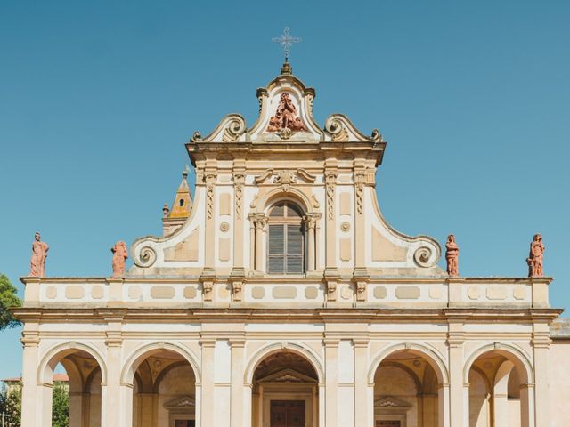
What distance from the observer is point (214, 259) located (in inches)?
1077

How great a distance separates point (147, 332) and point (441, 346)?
9088 millimetres

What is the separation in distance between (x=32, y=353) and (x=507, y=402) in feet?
51.8

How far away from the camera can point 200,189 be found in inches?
1102

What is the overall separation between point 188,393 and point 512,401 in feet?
37.9

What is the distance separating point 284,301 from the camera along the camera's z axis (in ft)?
88.4

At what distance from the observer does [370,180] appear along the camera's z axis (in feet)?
91.1

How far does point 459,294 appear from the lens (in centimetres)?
2666

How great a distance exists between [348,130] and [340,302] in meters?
5.64

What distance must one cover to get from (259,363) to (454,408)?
6.22 meters

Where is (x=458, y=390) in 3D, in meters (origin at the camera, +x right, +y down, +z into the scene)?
(5.23, 5.34, 25.98)

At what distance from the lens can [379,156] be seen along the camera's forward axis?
1113 inches

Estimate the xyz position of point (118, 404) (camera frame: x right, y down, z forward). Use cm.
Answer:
(-505, 581, 2617)

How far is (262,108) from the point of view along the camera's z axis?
28.8 m

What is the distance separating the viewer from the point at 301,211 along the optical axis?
28.0 metres

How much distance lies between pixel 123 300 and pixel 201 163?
5062 millimetres

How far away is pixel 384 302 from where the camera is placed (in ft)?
88.0

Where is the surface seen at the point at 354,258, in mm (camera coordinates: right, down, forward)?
(2183, 1423, 27219)
